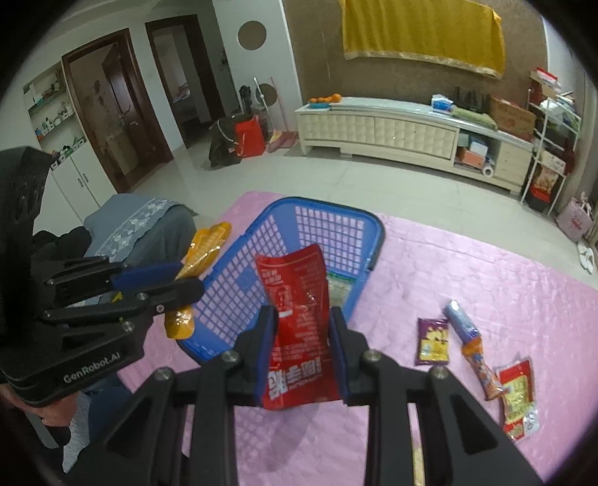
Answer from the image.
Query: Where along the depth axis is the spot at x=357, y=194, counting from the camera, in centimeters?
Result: 124.6
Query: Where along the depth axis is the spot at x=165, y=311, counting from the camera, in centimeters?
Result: 11.5
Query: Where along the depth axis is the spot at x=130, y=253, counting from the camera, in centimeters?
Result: 57.1
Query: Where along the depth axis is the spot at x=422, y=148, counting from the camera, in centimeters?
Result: 122.4
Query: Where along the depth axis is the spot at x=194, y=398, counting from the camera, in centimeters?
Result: 6.1
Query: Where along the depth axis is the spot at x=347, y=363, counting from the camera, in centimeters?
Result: 7.6
